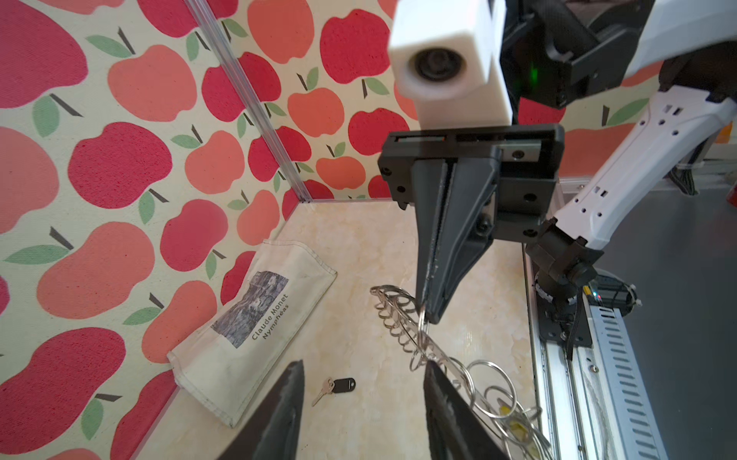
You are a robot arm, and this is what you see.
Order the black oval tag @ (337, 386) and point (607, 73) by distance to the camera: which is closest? point (607, 73)
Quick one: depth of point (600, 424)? around 0.352 metres
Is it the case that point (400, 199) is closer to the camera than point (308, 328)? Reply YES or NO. YES
